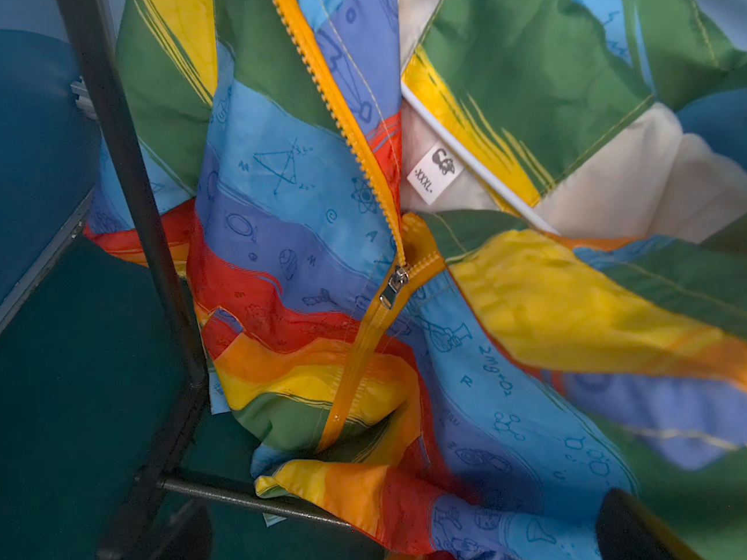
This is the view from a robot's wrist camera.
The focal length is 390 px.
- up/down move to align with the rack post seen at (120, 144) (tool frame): up: 0.055 meters
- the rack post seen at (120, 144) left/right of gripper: left
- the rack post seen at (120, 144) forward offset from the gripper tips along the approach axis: 0.143 meters
